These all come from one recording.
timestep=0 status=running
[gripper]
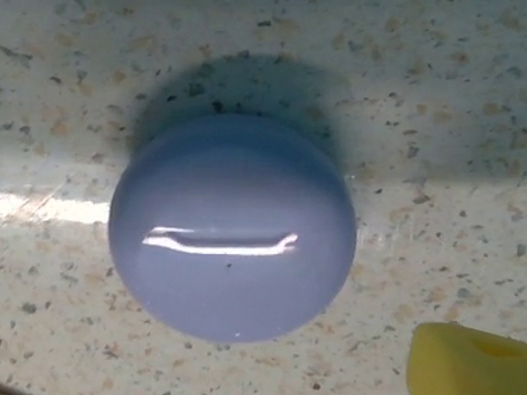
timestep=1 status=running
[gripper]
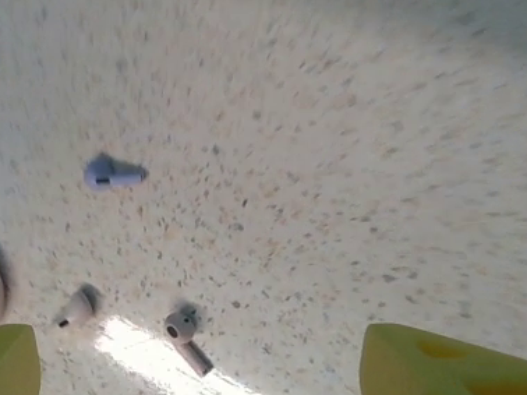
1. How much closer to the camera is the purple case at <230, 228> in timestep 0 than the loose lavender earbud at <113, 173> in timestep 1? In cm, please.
18.5
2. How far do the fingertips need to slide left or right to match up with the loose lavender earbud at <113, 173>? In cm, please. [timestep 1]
left: 4.2
